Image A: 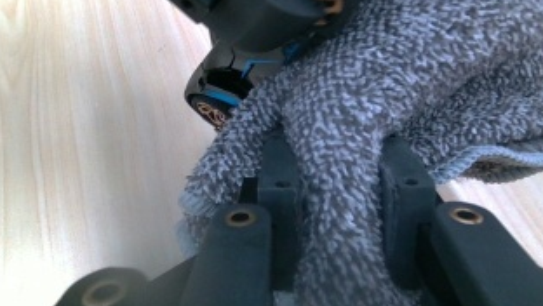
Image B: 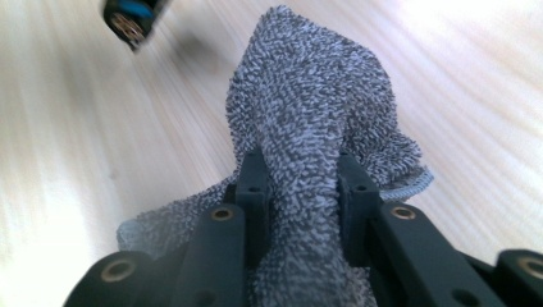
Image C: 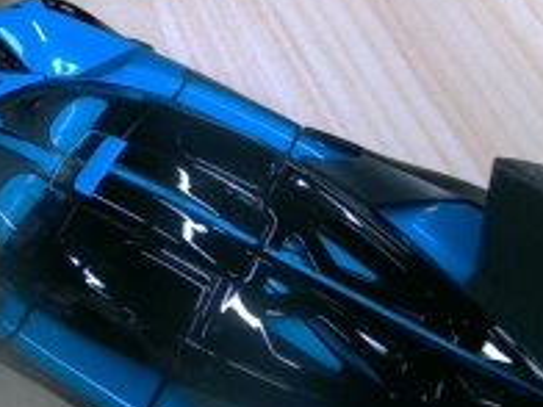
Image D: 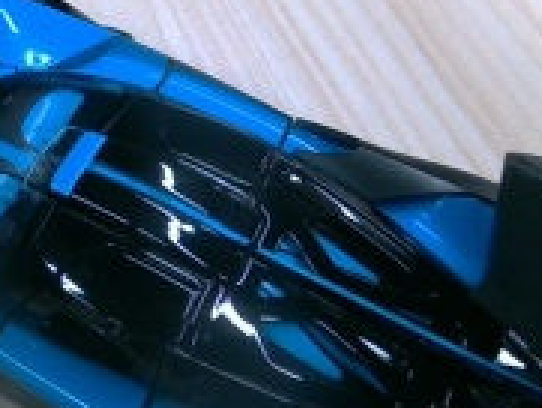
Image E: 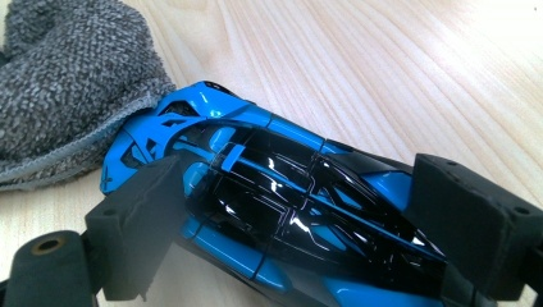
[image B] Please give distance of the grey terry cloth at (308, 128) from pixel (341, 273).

about 43mm

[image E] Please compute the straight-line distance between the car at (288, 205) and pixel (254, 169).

about 16mm

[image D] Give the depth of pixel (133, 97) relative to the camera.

about 104mm

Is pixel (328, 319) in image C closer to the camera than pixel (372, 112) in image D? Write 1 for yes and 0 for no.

1

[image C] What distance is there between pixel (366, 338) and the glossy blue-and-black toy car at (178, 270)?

about 29mm

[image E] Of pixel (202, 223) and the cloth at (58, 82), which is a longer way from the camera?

the cloth at (58, 82)

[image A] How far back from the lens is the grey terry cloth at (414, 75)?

about 81mm

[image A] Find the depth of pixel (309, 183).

about 79mm

